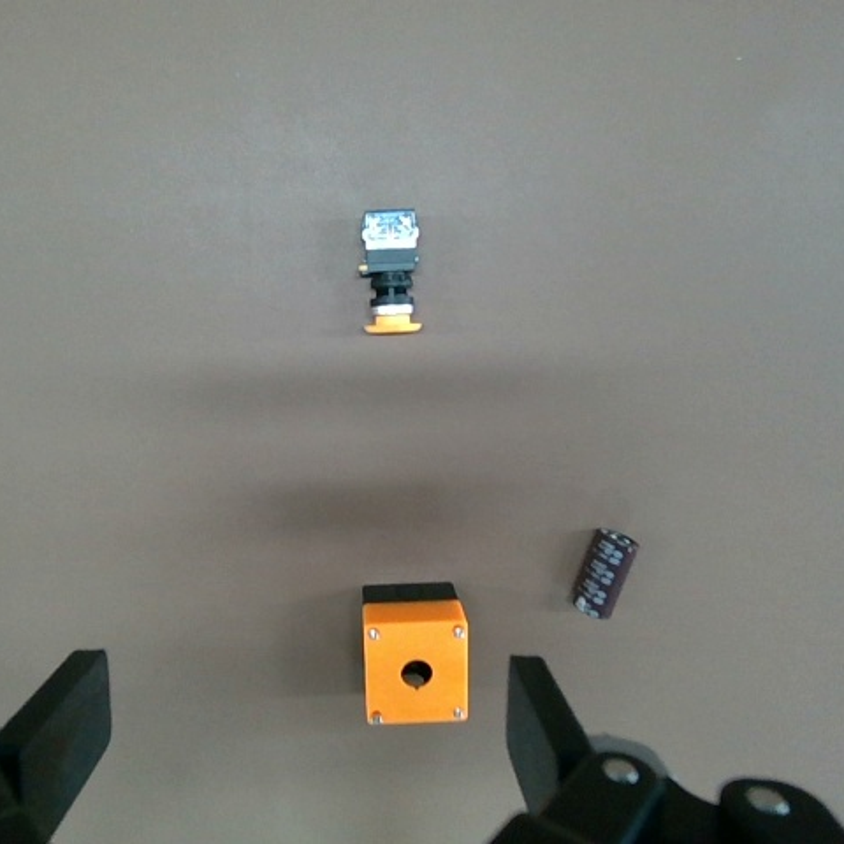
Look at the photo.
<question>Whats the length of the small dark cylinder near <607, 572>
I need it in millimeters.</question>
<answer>66 millimeters</answer>
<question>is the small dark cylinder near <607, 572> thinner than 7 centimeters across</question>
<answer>yes</answer>
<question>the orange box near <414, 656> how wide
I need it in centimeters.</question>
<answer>7.3 centimeters</answer>
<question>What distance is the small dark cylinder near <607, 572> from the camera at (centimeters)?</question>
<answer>50.0 centimeters</answer>
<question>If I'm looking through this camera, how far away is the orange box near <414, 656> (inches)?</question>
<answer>18.5 inches</answer>
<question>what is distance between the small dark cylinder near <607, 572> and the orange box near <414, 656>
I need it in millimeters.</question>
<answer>157 millimeters</answer>
